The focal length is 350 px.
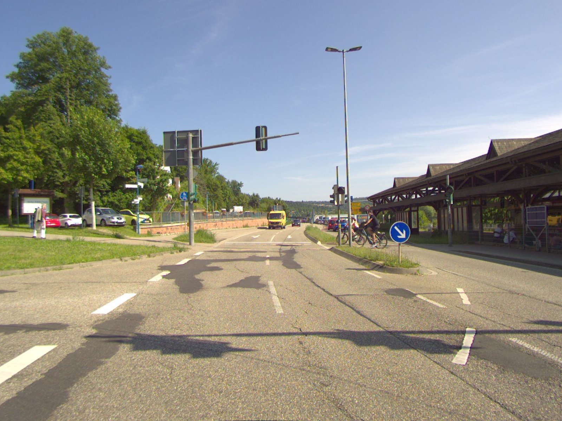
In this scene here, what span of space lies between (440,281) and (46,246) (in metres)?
13.0

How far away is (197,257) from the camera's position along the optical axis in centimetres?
1276

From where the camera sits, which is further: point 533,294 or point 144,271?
point 144,271

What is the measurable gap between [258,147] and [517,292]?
46.4 ft

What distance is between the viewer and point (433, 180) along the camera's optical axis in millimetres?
29440

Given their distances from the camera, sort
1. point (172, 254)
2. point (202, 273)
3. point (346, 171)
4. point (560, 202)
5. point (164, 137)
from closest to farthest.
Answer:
1. point (202, 273)
2. point (172, 254)
3. point (346, 171)
4. point (164, 137)
5. point (560, 202)

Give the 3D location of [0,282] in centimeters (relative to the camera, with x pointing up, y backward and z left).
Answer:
(-163, -780, 660)

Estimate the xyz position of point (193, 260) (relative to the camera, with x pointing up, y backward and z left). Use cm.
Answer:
(-169, -1192, 308)

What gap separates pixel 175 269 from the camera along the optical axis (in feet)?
32.6

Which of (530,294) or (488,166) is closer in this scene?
(530,294)

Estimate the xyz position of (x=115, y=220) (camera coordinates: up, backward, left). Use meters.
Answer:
(-0.76, -25.97, 12.77)

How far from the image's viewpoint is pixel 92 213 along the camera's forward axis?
21.9m

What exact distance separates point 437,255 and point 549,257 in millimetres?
3751

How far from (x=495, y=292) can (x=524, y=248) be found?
38.7 feet

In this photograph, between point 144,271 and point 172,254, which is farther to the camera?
point 172,254

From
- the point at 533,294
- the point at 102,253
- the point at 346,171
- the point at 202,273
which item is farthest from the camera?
the point at 346,171

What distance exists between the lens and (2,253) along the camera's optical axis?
35.3 feet

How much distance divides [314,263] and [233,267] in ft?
9.03

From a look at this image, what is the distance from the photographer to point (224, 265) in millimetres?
10761

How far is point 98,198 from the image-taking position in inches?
1713

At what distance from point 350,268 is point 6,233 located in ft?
56.0

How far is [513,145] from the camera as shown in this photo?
80.3 feet

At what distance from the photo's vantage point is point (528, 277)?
9168mm
